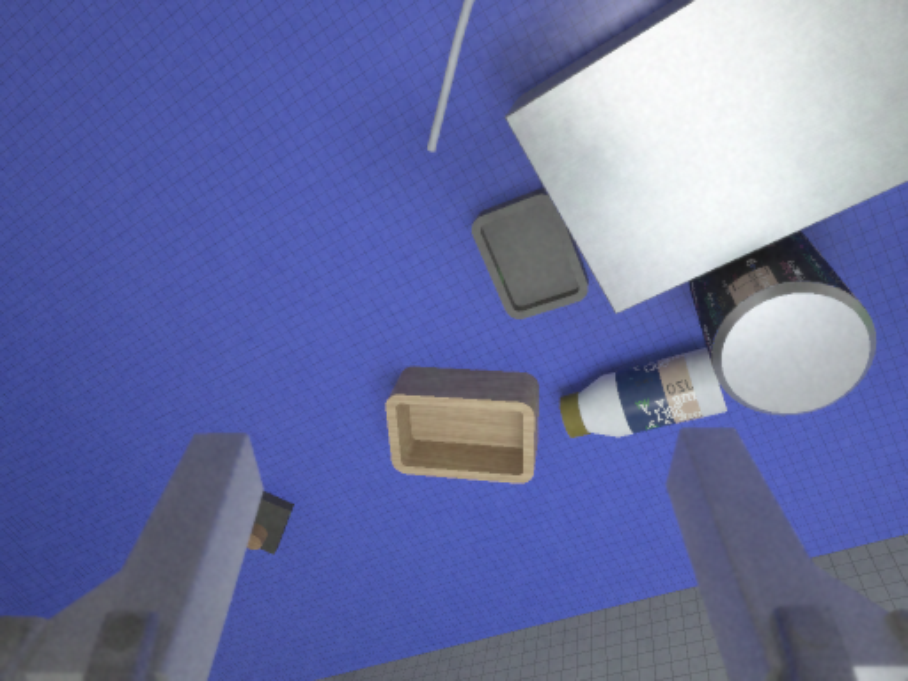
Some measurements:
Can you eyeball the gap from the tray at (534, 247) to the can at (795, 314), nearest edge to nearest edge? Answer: 6 cm
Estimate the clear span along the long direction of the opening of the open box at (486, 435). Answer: 9 cm
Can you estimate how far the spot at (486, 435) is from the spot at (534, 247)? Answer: 15 cm
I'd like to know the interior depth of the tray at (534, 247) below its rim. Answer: 1 cm
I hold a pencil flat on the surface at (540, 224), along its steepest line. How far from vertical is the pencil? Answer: 90 deg
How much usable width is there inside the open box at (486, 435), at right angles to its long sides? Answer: 5 cm
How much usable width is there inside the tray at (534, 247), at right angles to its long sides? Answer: 5 cm
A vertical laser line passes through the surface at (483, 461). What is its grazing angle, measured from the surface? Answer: 0 deg
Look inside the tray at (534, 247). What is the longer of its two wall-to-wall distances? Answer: 6 cm
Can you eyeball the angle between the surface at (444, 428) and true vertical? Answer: 90 deg
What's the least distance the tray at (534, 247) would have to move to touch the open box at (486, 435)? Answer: 5 cm
